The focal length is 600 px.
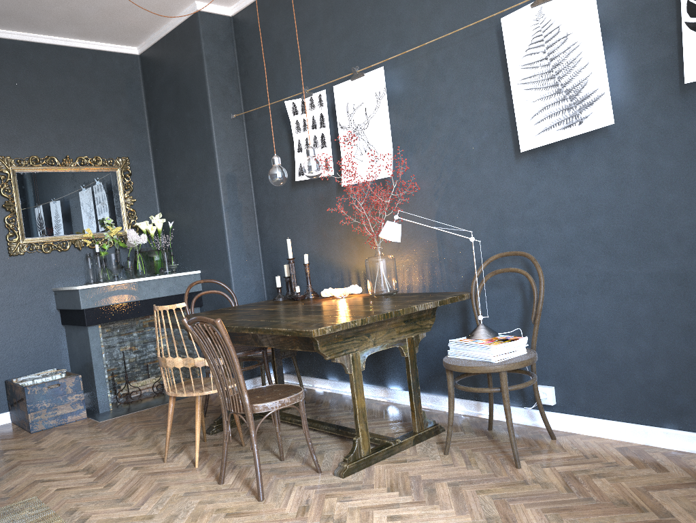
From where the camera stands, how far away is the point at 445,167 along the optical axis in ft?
11.2

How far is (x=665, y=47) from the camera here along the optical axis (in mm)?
2519

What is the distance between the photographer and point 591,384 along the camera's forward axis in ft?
9.55

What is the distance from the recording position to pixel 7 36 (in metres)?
4.73

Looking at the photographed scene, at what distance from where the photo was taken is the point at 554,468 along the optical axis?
8.41 ft

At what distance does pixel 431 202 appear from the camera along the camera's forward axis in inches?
139

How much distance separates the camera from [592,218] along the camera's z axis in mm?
2819

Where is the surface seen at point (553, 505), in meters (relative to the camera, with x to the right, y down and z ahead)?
(0.77, 0.91, 2.23)

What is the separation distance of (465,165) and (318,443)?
5.61 ft

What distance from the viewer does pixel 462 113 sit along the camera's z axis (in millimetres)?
3295

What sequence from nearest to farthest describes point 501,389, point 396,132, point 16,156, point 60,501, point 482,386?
point 501,389
point 60,501
point 482,386
point 396,132
point 16,156

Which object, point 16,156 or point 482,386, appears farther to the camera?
point 16,156

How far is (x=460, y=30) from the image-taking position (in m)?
3.25

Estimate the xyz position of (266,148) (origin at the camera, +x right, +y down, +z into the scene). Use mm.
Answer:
(-631, -870, 4679)

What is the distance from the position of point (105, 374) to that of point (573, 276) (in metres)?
3.45

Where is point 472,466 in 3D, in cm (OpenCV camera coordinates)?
(56, 92, 270)

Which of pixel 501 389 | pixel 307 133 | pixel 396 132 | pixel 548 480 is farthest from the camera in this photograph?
pixel 307 133

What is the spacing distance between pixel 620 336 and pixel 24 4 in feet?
14.5

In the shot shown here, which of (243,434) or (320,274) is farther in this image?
(320,274)

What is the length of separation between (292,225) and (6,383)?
2.47m

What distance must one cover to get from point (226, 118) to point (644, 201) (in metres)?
3.20

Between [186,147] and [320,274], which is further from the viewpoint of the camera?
[186,147]

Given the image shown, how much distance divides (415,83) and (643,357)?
1918 millimetres
